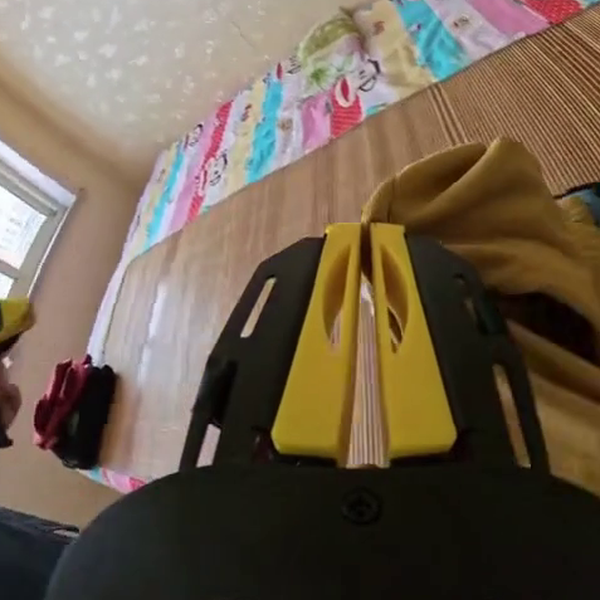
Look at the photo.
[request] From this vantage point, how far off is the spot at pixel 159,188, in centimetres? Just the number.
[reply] 177
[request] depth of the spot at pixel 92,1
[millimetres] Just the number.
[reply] 1141
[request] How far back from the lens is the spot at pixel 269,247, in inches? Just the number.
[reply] 37
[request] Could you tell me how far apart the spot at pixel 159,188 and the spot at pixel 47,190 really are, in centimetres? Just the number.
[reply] 80
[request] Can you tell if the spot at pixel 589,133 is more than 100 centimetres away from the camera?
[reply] nope
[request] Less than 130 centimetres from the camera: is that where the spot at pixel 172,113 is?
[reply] nope
